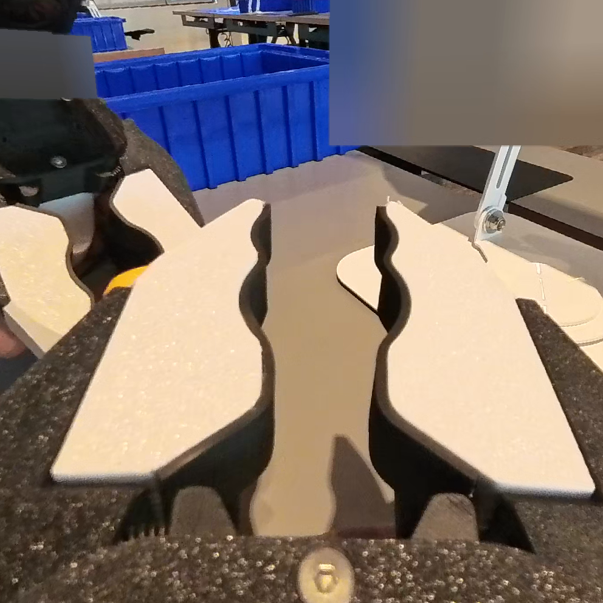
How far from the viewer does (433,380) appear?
0.259ft

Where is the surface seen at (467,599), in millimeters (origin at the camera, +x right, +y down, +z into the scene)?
(17, 29, 53)

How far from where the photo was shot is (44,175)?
20.0cm

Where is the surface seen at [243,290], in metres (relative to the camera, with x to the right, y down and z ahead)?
(-0.011, -0.004, 0.096)

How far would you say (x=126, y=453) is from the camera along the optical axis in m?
0.070

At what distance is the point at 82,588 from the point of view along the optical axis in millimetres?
54

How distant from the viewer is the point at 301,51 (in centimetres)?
61.2

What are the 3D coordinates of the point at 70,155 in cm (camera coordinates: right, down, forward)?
(-9.9, -6.5, 20.8)

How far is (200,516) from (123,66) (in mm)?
666

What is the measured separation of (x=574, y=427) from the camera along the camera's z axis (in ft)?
0.238

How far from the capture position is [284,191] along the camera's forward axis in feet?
1.528

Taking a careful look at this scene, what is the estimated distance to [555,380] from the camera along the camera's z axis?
79 millimetres

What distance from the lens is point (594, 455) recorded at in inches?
2.72
